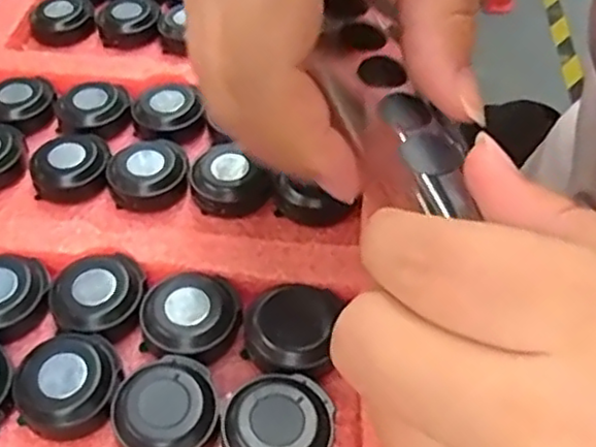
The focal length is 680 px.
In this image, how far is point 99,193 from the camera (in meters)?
0.251

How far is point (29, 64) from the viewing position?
0.946ft

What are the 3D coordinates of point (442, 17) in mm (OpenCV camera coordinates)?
(35, -51, 174)

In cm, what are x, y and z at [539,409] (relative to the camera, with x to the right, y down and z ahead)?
(3.9, 3.0, 11.9)

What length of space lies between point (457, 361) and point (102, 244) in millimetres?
133

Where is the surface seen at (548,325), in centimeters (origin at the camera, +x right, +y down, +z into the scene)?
(4.1, 1.7, 12.2)

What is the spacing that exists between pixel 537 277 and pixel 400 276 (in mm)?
25

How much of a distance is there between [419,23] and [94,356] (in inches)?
5.02

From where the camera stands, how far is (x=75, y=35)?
1.026ft

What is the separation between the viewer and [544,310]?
0.402ft

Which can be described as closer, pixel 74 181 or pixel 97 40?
pixel 74 181

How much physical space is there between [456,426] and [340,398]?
0.077m

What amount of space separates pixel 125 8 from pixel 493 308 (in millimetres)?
250

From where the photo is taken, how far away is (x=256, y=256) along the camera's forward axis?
0.722 ft

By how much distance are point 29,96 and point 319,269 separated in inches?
5.78

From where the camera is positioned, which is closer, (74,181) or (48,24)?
(74,181)

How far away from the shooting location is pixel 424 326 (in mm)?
132

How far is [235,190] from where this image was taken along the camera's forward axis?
0.797ft

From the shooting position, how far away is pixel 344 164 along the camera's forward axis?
173 millimetres

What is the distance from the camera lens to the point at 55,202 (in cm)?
24.7
